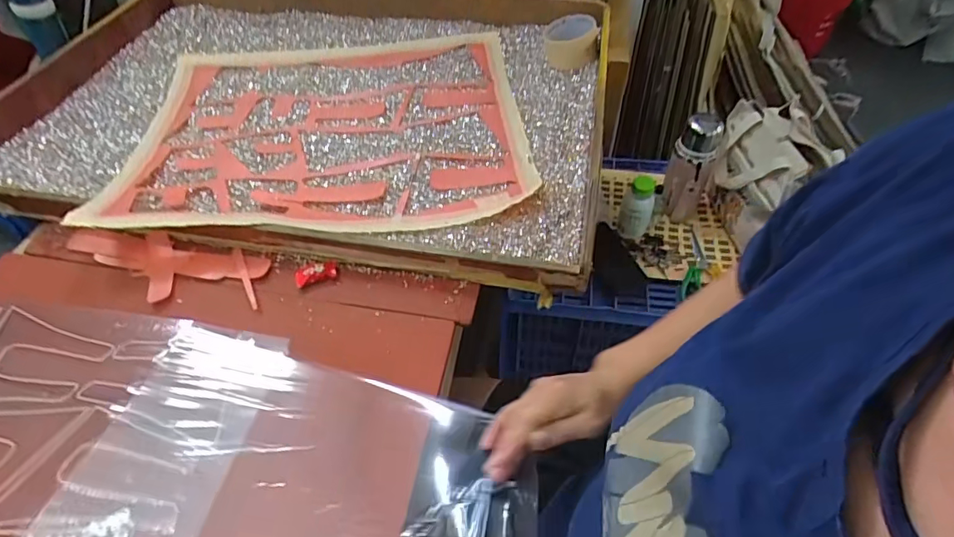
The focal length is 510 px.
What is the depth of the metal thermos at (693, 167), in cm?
98.3
